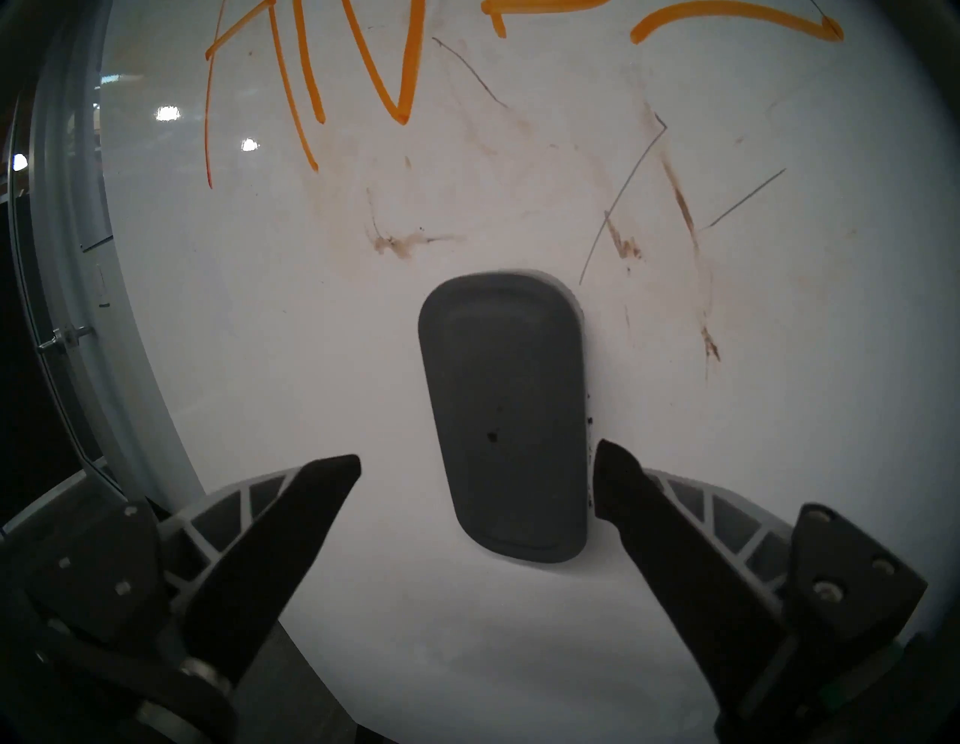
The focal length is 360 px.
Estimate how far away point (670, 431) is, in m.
0.13
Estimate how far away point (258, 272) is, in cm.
18.3
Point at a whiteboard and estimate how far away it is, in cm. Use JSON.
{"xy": [259, 311], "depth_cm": 19.4}
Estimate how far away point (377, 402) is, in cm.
18.5
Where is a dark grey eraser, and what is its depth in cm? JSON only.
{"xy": [506, 416], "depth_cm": 13.1}
